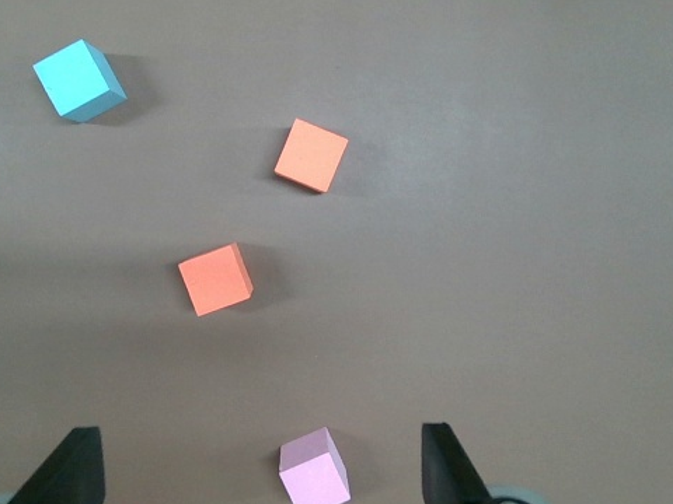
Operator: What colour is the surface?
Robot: Brownish grey.
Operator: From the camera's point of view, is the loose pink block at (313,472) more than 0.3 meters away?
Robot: Yes.
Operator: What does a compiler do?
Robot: It translates source code into a form that a computer can run, such as machine code.
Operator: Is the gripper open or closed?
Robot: It's open.
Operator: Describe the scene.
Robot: Four small blocks are spread out on a plain grey-brown surface: one light blue, two orange and one light purple. Two dark gripper fingers reach in from the bottom edge, with the purple block lying between them.
